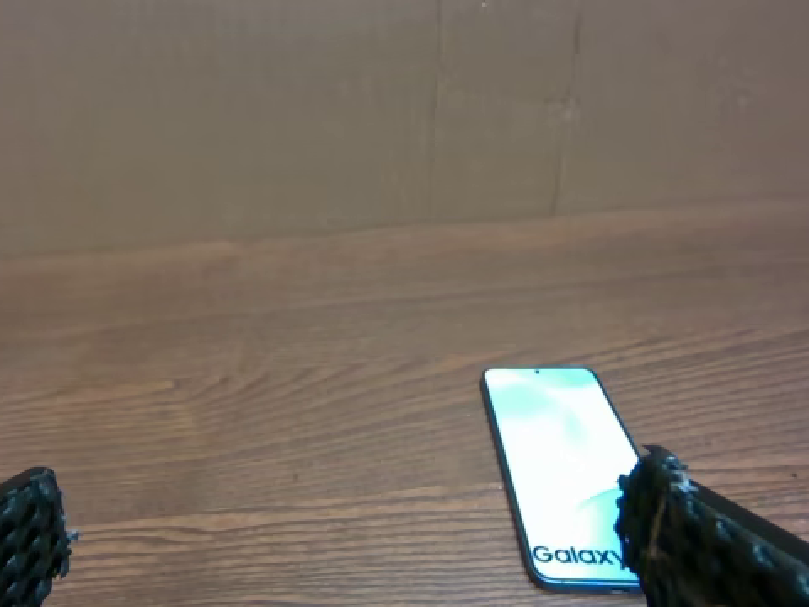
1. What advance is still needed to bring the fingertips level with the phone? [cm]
17.5cm
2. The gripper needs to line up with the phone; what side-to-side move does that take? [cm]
13.6cm right
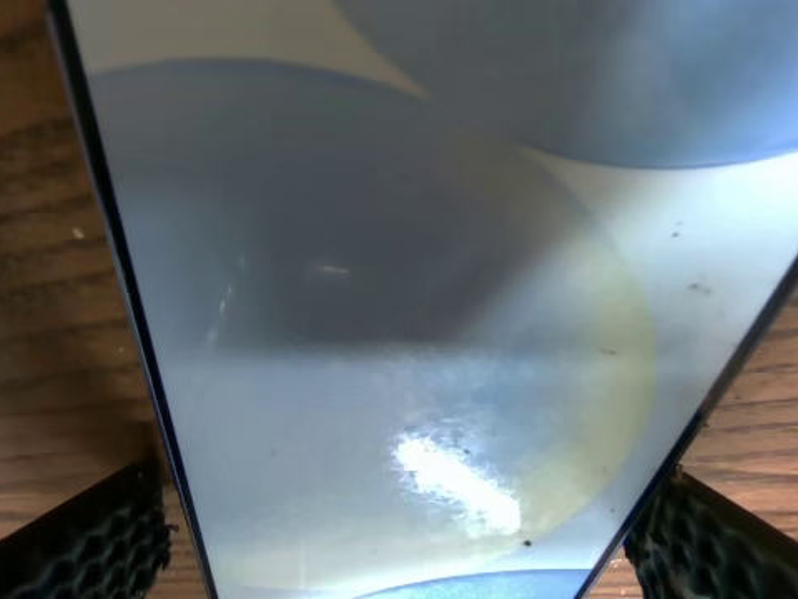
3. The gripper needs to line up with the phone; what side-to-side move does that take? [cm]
1.1cm right
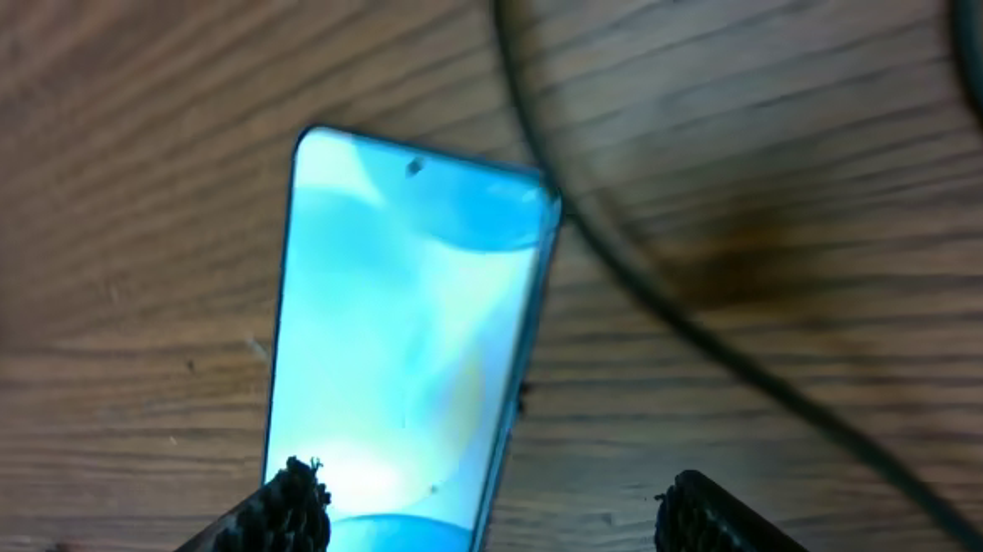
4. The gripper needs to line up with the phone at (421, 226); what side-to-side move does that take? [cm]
2.2cm left
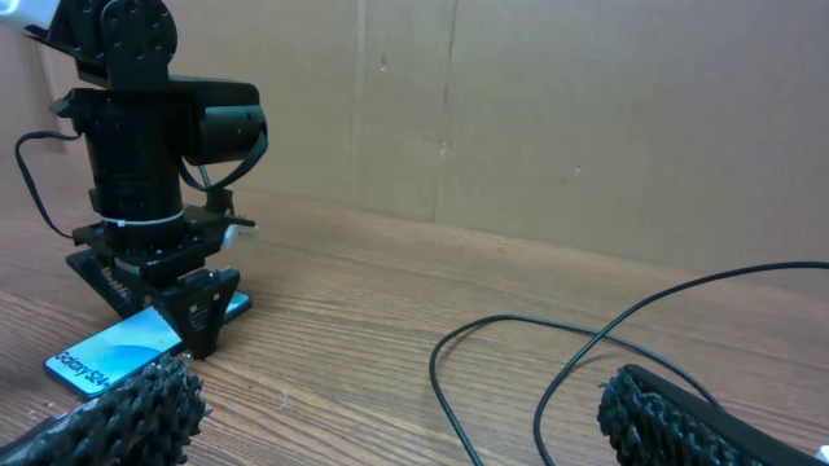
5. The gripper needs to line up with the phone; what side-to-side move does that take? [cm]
25.2cm left
